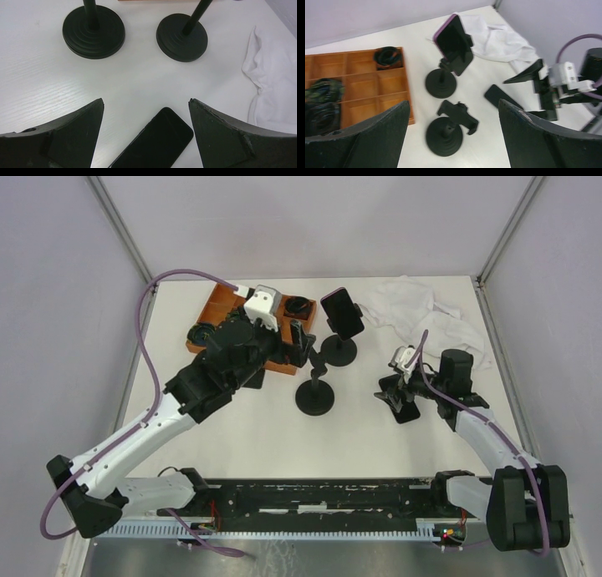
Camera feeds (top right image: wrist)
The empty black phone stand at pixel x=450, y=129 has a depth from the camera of 330 millimeters.
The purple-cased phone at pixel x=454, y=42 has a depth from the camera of 308 millimeters.
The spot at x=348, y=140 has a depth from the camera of 63 millimeters.
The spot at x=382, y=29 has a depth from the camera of 604 millimeters.
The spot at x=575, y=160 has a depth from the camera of 56 millimeters.
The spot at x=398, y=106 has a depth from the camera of 121 millimeters.
